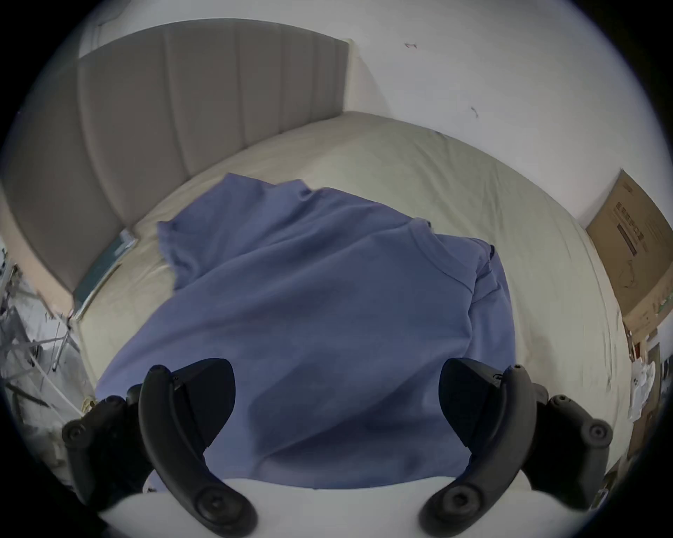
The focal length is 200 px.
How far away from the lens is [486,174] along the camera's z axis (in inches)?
16.78

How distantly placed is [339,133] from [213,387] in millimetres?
593

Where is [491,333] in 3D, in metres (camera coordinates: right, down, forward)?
(0.155, 0.064, 0.153)

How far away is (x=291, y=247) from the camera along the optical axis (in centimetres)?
17.9

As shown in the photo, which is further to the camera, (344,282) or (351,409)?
(344,282)

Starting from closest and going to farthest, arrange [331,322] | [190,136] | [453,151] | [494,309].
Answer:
[331,322] → [494,309] → [190,136] → [453,151]

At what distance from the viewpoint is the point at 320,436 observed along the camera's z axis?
97 mm

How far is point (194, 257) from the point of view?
180 millimetres

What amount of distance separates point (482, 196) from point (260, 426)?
19.47 inches

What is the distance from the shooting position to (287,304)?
0.490 ft

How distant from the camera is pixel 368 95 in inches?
26.85

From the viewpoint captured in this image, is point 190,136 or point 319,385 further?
point 190,136

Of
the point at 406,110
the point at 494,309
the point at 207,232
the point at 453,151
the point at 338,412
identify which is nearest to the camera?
the point at 338,412

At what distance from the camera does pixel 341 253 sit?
18.5 cm

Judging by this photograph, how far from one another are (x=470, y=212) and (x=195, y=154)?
20.43 inches

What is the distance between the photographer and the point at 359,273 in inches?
6.89

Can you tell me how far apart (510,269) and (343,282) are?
244 millimetres

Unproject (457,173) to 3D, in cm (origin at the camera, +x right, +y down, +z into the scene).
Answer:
(28.3, -22.5, 37.6)

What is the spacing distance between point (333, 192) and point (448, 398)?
0.248m

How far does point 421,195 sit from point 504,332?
0.232 metres

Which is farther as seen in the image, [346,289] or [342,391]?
[346,289]

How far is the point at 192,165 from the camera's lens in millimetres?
292

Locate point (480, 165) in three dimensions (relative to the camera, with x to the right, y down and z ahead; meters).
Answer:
(0.453, -0.331, 0.467)
